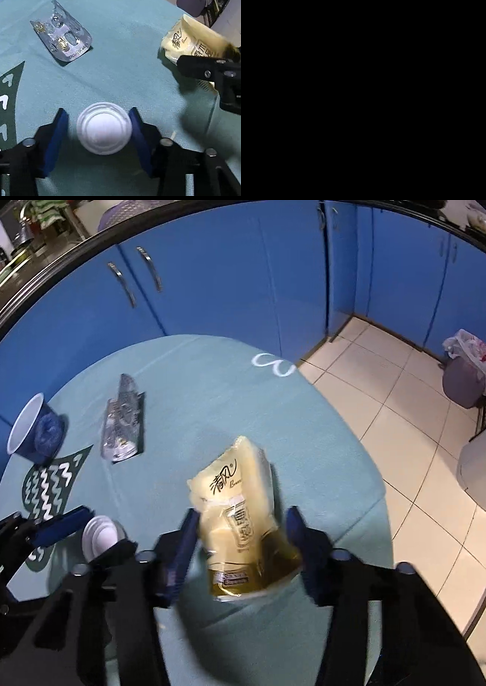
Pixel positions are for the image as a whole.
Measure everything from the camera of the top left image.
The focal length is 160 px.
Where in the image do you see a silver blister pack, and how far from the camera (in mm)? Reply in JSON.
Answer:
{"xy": [62, 39], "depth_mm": 142}

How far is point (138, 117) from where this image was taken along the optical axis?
106 millimetres

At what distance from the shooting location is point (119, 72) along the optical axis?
0.469 ft

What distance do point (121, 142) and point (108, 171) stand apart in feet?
0.08

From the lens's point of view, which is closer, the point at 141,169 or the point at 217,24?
the point at 141,169

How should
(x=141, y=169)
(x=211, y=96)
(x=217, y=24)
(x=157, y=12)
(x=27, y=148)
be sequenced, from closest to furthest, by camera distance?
(x=27, y=148) < (x=141, y=169) < (x=211, y=96) < (x=157, y=12) < (x=217, y=24)

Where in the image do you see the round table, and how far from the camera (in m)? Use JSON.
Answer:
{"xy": [123, 13], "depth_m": 0.172}

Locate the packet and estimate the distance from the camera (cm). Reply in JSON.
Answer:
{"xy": [182, 39], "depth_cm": 13.5}

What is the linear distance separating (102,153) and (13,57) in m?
0.13

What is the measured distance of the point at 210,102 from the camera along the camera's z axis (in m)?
0.14

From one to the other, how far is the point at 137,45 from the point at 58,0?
128 millimetres

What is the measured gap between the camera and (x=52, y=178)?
0.10 m

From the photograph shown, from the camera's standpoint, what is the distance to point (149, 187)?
0.365 ft

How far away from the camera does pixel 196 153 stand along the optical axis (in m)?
0.07

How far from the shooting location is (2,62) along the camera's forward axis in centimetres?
13.2

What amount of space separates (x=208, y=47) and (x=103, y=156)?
133mm

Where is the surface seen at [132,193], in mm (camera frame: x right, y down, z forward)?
(12, 76, 108)

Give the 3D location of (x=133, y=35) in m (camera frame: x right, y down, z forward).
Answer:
(0.016, -0.067, 0.161)

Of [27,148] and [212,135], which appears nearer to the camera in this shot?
[27,148]

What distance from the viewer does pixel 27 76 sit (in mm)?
130

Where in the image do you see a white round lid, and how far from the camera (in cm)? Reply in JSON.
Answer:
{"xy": [104, 131], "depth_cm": 11.8}
